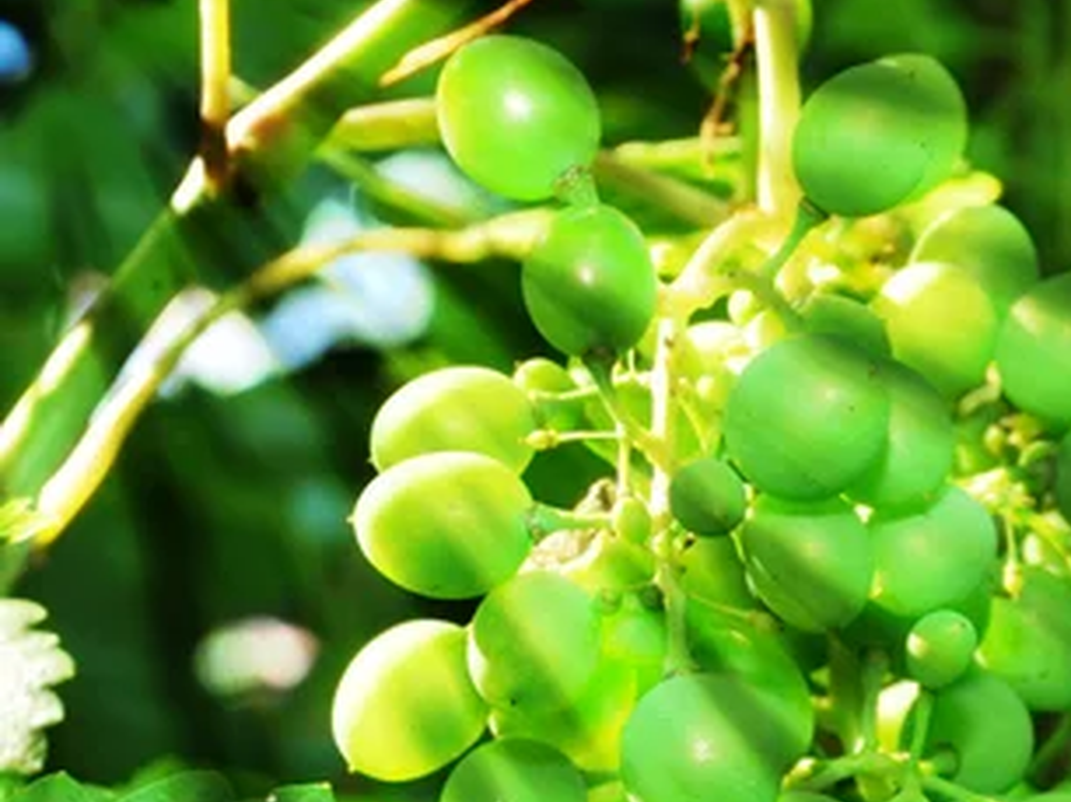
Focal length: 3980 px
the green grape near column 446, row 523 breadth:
13 mm
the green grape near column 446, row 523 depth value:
289 mm
